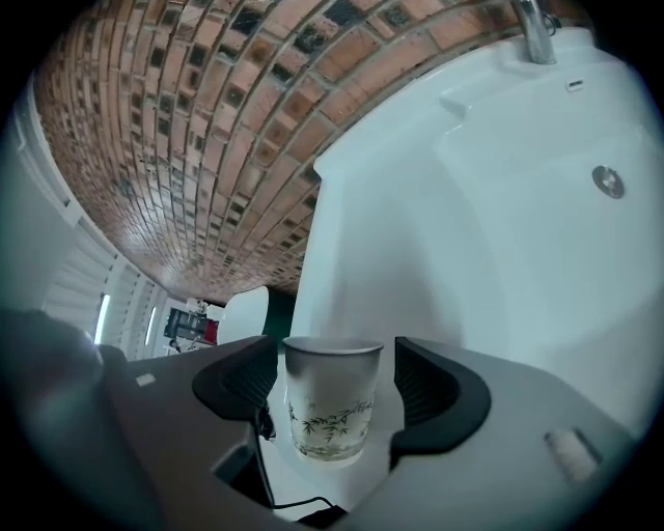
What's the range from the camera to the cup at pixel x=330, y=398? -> Around 6.8 cm
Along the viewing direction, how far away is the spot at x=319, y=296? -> Around 18.1 cm
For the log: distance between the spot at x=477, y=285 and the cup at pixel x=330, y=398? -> Around 11.8 cm
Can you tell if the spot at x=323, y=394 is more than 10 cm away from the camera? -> Nope
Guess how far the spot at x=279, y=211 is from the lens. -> Around 48.9 cm
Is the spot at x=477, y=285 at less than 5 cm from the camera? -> Nope
